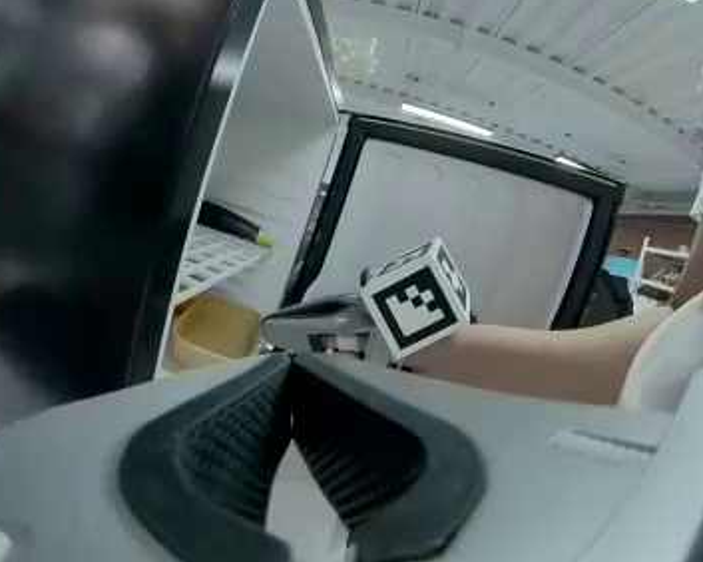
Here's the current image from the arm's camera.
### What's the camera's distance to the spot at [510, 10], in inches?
67.4 in

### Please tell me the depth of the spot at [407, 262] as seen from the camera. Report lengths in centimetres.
24.4 cm

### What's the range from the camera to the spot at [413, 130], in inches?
16.5 in

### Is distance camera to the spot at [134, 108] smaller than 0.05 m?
No

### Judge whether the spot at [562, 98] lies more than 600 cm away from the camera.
No

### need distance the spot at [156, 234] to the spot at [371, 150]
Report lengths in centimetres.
40.0 cm

